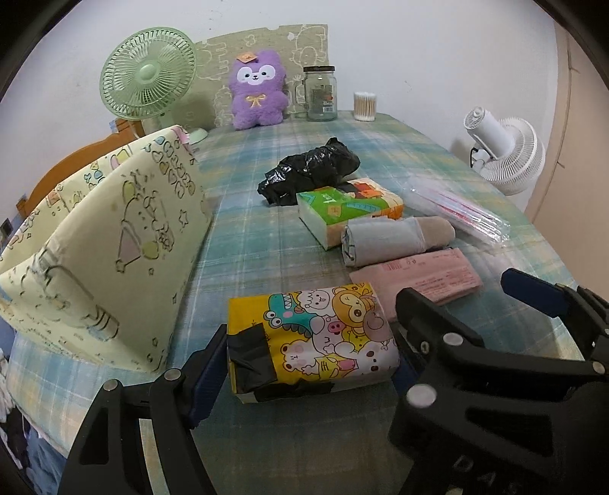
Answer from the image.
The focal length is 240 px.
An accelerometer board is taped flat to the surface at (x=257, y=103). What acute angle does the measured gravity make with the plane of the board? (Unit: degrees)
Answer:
~16°
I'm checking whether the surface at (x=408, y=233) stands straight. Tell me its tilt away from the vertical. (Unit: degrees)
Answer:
~71°
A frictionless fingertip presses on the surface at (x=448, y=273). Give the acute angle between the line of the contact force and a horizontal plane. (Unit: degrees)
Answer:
~87°
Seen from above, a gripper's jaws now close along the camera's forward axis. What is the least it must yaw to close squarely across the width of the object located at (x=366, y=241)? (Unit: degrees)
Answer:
~6°
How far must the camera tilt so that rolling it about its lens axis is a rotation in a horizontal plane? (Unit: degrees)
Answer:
~47°
